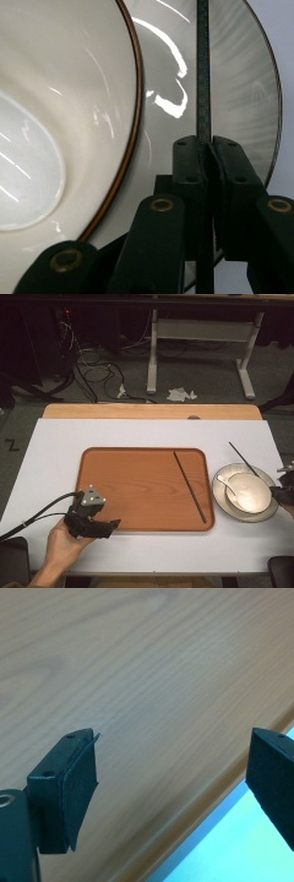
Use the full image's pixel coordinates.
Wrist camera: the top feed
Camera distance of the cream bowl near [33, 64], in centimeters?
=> About 12.7 cm
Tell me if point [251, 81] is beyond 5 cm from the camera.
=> Yes
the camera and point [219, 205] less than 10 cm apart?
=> Yes
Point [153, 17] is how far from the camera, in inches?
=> About 5.7 in
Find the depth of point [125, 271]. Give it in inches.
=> About 2.1 in
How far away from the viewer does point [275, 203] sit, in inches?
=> About 2.7 in
